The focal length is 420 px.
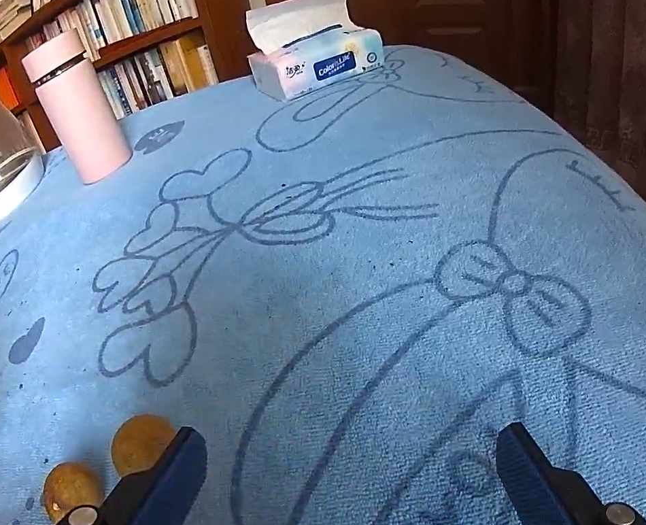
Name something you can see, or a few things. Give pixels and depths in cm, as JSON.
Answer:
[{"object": "bookshelf", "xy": [131, 18], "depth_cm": 97.1}]

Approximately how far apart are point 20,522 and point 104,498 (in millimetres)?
58

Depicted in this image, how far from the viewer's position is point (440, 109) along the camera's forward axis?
12.47 inches

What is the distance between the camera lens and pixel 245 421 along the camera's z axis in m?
0.148

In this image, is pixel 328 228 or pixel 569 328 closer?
pixel 569 328

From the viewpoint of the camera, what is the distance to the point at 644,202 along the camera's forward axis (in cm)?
19.7

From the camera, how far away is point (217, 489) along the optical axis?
12.9 centimetres

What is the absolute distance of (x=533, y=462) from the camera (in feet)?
0.263

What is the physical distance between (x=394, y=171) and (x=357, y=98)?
0.142 m

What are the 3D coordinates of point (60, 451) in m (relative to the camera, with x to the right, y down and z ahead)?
(-0.125, 0.083, 0.152)

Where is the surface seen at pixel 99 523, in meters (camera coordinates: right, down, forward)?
(-0.046, 0.050, 0.063)

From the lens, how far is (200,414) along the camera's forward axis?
0.506ft

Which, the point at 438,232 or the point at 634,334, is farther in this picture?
the point at 438,232

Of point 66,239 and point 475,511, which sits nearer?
point 475,511

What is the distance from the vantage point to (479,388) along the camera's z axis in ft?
0.447

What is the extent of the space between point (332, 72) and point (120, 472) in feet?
1.330

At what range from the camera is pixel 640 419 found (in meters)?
0.107

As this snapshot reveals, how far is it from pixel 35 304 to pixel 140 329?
0.399 ft
